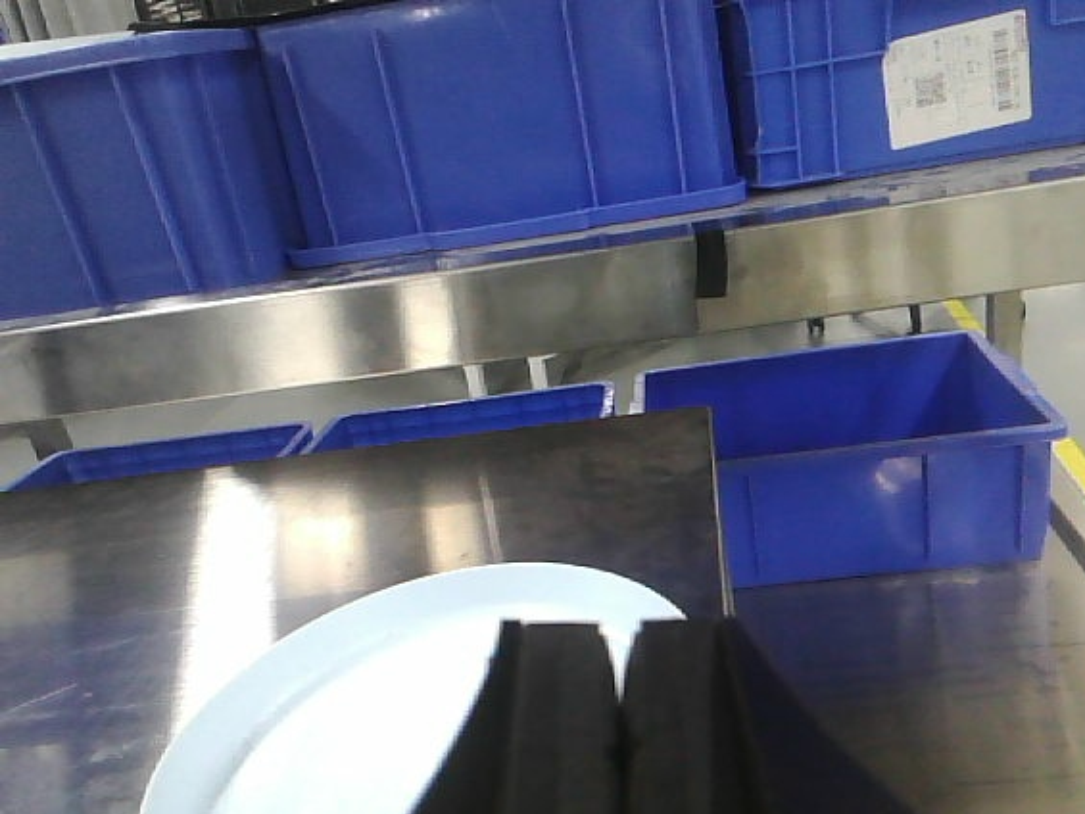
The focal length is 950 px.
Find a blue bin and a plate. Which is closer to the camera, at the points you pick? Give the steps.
Blue bin: at (458, 123), depth ~ 70.6 cm
Plate: at (289, 786), depth ~ 31.9 cm
Compare the depths: 31.9 < 70.6
Answer: plate
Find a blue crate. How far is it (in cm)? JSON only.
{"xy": [893, 455], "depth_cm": 108.1}
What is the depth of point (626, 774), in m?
0.090
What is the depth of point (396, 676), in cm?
36.4
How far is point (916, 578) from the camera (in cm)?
113.1
